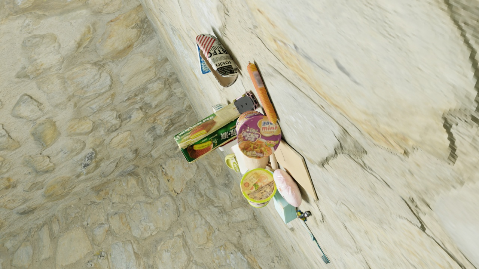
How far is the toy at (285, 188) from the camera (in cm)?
100.3
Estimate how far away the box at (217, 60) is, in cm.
92.5
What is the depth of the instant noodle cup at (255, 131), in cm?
86.5
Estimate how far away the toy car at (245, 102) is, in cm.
94.4
